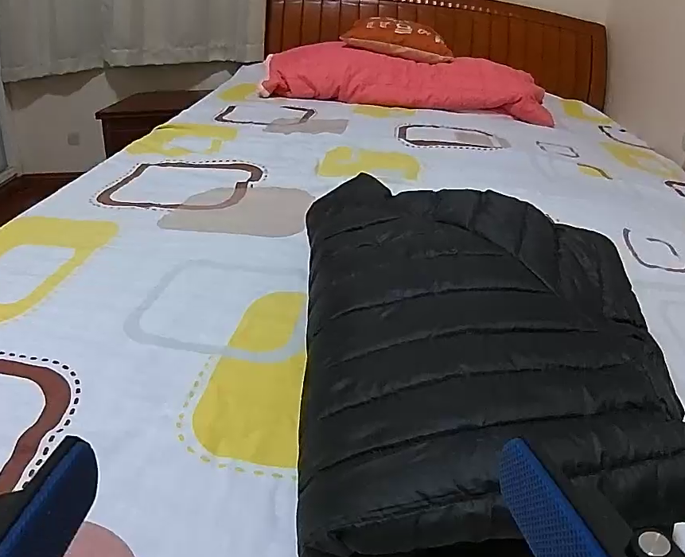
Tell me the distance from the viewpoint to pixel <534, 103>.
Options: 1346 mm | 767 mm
1346 mm
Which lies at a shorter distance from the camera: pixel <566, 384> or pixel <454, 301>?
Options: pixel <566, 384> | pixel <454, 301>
pixel <566, 384>
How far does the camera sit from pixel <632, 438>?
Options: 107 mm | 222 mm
222 mm
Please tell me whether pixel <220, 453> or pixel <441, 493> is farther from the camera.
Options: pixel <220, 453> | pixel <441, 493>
pixel <220, 453>
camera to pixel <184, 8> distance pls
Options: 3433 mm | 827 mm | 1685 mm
1685 mm
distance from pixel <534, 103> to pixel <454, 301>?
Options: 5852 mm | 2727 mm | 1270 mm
1270 mm
